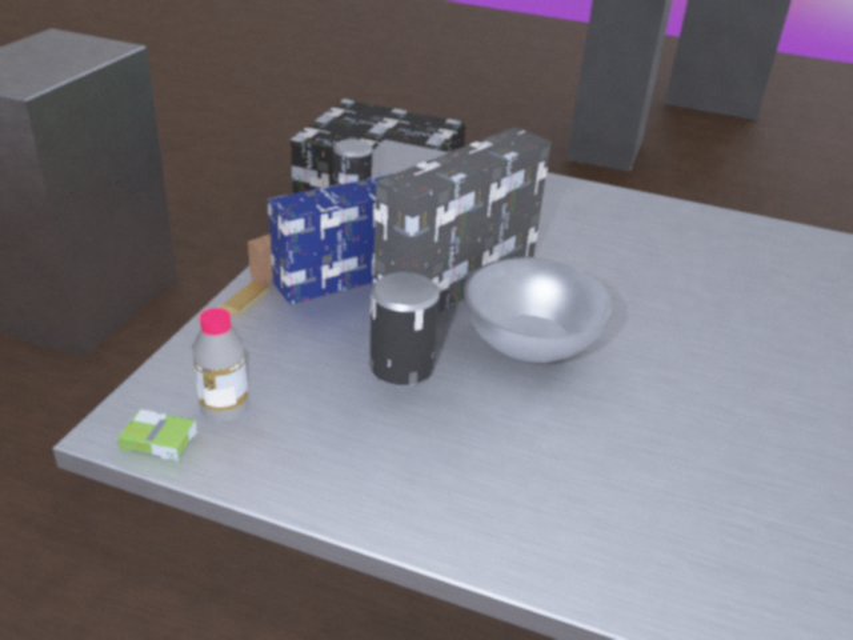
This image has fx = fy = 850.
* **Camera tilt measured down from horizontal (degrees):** 35
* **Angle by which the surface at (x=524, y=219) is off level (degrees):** 90
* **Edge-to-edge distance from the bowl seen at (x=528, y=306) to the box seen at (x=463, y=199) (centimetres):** 3
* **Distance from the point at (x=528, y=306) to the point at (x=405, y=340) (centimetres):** 23
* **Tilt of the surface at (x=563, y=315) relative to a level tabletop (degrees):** 43
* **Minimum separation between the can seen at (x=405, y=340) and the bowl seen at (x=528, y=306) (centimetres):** 5
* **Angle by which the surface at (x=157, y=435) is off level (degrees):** 0
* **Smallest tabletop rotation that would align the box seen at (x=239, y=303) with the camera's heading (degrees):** 24
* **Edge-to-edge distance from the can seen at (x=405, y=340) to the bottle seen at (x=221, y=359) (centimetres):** 14
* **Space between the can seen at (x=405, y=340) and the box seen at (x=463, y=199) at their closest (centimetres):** 4
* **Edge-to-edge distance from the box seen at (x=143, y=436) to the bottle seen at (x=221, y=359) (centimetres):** 2
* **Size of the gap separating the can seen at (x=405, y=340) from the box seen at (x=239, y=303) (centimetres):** 19
